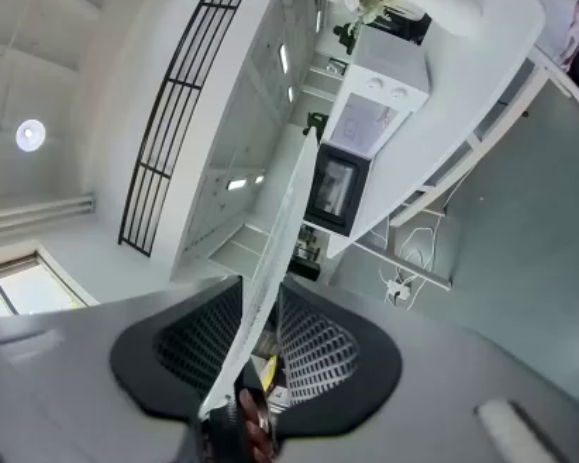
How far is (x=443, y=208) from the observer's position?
1396mm

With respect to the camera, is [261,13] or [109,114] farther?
[109,114]

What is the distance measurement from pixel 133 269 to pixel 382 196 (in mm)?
3846

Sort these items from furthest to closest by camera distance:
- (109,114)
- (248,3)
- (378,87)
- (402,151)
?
(109,114) > (248,3) > (402,151) > (378,87)

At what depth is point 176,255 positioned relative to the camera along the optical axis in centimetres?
338.0

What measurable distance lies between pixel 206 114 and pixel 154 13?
7.688 ft

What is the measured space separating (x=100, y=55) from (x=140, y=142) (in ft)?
6.610

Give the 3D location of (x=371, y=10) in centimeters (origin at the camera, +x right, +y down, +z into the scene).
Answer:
(21.2, -49.2, 31.5)

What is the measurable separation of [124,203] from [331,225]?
379.5 cm

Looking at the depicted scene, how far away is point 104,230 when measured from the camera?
10.608 ft

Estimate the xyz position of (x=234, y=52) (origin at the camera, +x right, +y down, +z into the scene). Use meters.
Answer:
(-0.741, -2.493, 2.248)

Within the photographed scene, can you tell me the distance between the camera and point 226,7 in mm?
2092

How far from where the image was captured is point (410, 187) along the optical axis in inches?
21.50

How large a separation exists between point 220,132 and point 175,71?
52.78 inches

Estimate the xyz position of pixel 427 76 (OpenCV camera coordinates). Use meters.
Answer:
(0.452, -0.451, 0.496)

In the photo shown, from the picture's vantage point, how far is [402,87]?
47.7cm

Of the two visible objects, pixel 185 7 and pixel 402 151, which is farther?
pixel 185 7

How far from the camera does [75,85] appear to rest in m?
2.176

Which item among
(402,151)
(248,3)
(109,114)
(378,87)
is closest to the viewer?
(378,87)

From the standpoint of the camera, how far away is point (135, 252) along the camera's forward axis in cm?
337.6

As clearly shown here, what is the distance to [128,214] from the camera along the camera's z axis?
10.476ft

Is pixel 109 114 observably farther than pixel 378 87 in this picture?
Yes

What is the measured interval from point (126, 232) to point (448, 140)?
442.7 centimetres
